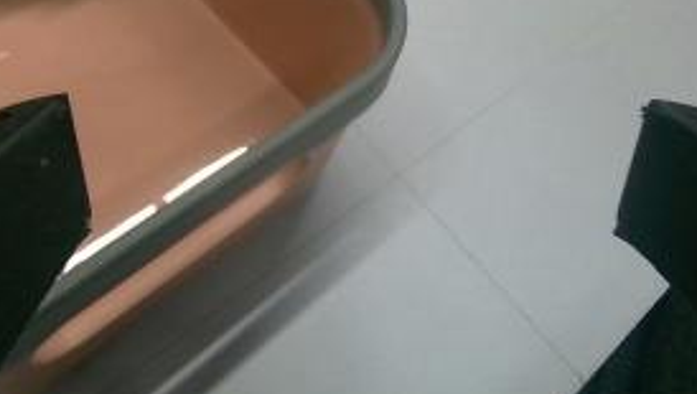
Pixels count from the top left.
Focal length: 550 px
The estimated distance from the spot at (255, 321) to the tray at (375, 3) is 118 mm.
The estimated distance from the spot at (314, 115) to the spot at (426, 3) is 169 mm.
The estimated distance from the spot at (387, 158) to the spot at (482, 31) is 94 mm.
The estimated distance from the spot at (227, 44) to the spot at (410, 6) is 96 mm.
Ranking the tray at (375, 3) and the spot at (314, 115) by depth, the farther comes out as the tray at (375, 3).
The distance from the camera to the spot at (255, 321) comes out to 201 mm.
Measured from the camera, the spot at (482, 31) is 280 mm away.
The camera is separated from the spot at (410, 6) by 277 mm.
